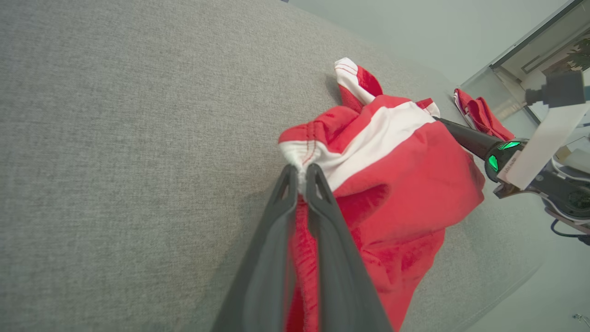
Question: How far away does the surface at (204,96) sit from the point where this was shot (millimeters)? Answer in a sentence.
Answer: Measured from the camera, the surface at (204,96) is 173 mm away.

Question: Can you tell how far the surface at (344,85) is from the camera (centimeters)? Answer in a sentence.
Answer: The range from the camera to the surface at (344,85) is 23.8 cm.

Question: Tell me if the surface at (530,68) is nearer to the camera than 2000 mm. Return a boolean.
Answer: False

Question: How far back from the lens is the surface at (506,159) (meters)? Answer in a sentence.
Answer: The range from the camera to the surface at (506,159) is 0.224 m.

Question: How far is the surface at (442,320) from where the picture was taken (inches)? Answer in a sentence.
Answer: Seen from the camera, the surface at (442,320) lies at a depth of 7.9 in.

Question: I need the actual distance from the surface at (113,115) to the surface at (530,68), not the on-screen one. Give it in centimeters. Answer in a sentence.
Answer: The vector from the surface at (113,115) to the surface at (530,68) has a length of 483.0 cm.

